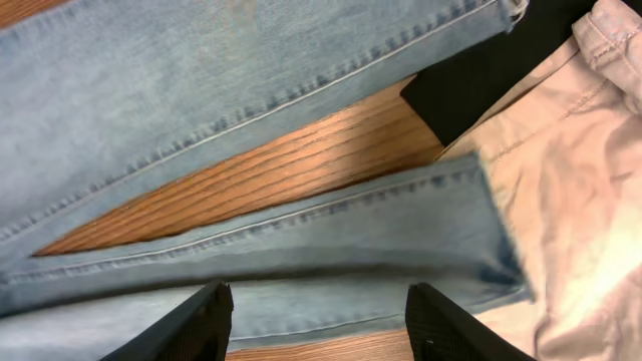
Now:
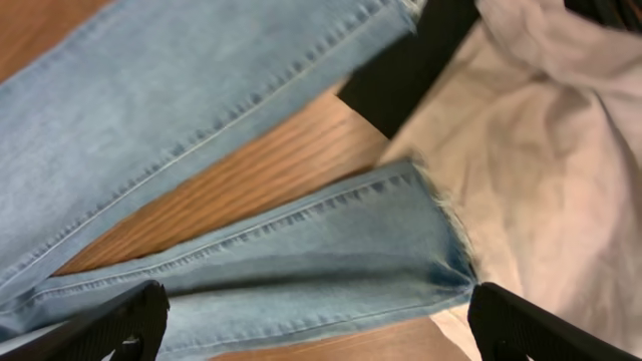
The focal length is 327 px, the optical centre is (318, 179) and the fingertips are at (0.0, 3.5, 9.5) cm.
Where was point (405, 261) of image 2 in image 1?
[452, 259]
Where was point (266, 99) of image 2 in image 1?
[333, 82]
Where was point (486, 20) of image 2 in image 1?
[579, 42]
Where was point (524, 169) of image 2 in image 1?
[577, 188]
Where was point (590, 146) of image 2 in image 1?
out of view
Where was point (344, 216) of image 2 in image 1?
[394, 209]
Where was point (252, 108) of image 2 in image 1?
[315, 90]
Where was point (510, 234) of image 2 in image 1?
[547, 248]
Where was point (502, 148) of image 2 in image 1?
[557, 167]
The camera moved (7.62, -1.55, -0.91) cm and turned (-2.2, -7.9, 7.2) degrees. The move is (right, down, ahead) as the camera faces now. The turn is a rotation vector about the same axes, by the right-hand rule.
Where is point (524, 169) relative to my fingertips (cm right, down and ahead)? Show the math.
Same point in image 1: (577, 188)
Lens distortion: small
Corrected for the turn = (577, 188) rotated by (2.2, 7.9, -7.2) degrees = (658, 136)
Shift in x = 658 - 524 = 134 px
Pixels from centre = 658 - 318 = 340 px
Depth = (focal length · move right - pixels from centre · move ahead) / shift = (327 · 7.62 - 340 · (-0.91)) / 134 = (2491.74 - (-309.4)) / 134 = 2801.14 / 134 = 20.9 cm
Right of the camera = (x - centre x) · depth / focal length = (524 - 318) · 20.9 / 327 = 13.2 cm
Down from the camera = (y - centre y) · depth / focal length = (169 - 179) · 20.9 / 327 = -0.6 cm
From the fingertips = (right, down, depth) - fingertips = (13.2, -0.6, 20.9) - (0.0, 3.5, 9.5) = (13.2, -4.1, 11.4) cm
Between the fingers? no
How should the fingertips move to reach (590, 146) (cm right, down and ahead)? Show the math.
Same point in image 1: out of view, so can't triangulate
Depth by eye ≈ 19.4 cm
Right of the camera ≈ 16.4 cm
Down from the camera ≈ -1.9 cm
From the fingertips = (right, down, depth) - fingertips = (16.4, -1.9, 19.4) - (0.0, 3.5, 9.5) = (16.4, -5.4, 9.9) cm
Between the fingers? no
